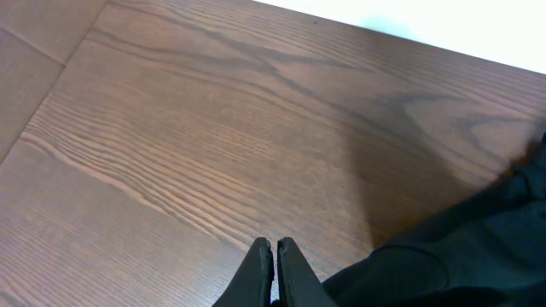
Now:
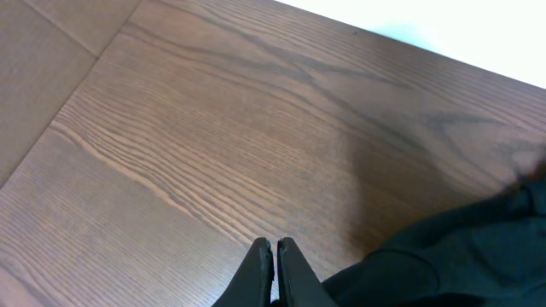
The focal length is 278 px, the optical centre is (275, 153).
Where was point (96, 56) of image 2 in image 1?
[63, 64]
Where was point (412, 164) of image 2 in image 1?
[376, 145]
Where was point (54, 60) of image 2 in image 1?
[17, 70]
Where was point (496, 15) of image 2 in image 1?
out of view
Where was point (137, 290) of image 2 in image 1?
[116, 291]
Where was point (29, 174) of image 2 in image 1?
[2, 186]
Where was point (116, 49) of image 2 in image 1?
[82, 55]
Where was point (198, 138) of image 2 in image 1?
[168, 137]
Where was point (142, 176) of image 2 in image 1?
[114, 179]
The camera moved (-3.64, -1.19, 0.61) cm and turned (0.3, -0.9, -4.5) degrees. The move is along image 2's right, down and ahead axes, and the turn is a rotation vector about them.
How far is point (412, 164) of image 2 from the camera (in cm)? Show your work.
Same point in image 1: (376, 145)
Lens distortion: small
With the camera's turn undone = (376, 145) rotated by (-0.3, 0.9, 4.5) degrees = (381, 155)
Disparity in x = 381 - 412 = -31 px
Pixels from centre = 381 - 275 = 106 px
Depth = (focal length · move right - pixels from centre · move ahead) / disparity = (278 · (-3.64) - 106 · 0.61) / (-31) = (-1011.92 - 64.66) / (-31) = -1076.58 / (-31) = 34.7 cm
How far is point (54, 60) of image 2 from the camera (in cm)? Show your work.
Same point in image 1: (17, 70)
Lens distortion: small
With the camera's turn undone = (17, 70) rotated by (-0.3, 0.9, 4.5) degrees = (33, 53)
Disparity in x = 33 - 54 = -21 px
Pixels from centre = 33 - 275 = -242 px
Depth = (focal length · move right - pixels from centre · move ahead) / disparity = (278 · (-3.64) - (-242) · 0.61) / (-21) = (-1011.92 - (-147.62)) / (-21) = -864.3 / (-21) = 41.2 cm
